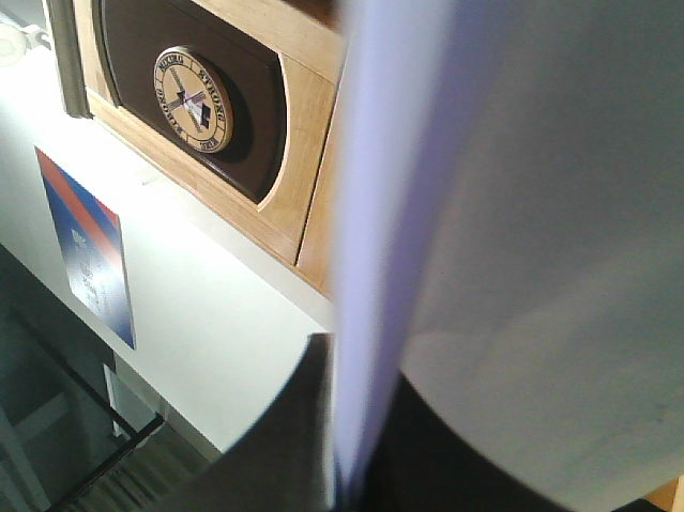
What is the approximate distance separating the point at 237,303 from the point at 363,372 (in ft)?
3.924

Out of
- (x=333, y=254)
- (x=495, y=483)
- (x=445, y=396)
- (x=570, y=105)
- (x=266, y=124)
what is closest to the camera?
(x=495, y=483)

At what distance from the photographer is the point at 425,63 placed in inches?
4.26

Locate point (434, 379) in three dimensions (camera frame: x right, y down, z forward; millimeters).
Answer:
(43, 58, 249)

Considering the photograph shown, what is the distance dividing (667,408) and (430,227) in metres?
0.130

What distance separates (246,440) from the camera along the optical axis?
0.074 m

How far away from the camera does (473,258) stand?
22.2 cm

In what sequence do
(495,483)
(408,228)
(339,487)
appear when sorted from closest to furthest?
(495,483), (339,487), (408,228)

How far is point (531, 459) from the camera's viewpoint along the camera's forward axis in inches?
10.50

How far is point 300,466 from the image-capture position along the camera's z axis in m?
0.069

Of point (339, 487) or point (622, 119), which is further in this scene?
point (622, 119)

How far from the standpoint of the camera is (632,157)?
0.191m

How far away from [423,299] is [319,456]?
18.1cm

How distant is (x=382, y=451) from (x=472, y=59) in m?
0.109

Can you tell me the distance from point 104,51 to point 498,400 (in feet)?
3.231

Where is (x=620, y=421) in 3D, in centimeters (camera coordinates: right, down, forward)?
(12.4, 7.4, 24.2)

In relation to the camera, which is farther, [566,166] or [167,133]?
[167,133]

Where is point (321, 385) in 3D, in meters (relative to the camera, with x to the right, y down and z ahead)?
(-0.003, 0.022, 0.092)

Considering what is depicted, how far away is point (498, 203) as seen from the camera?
0.695 ft

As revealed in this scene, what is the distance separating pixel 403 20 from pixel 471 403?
212mm

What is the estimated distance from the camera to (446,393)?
0.246 metres

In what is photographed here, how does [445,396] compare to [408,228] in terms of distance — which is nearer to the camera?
[408,228]

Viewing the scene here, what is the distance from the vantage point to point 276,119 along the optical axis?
2.639 feet
